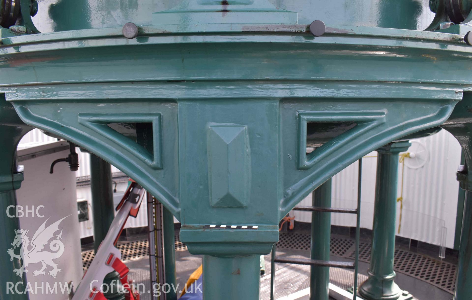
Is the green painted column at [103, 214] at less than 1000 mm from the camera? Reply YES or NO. NO
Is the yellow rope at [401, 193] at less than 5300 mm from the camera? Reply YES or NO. YES
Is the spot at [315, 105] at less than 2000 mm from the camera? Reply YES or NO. YES
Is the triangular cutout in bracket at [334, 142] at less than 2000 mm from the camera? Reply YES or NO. YES
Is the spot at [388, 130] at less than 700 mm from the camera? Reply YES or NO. NO
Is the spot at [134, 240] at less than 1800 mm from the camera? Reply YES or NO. NO
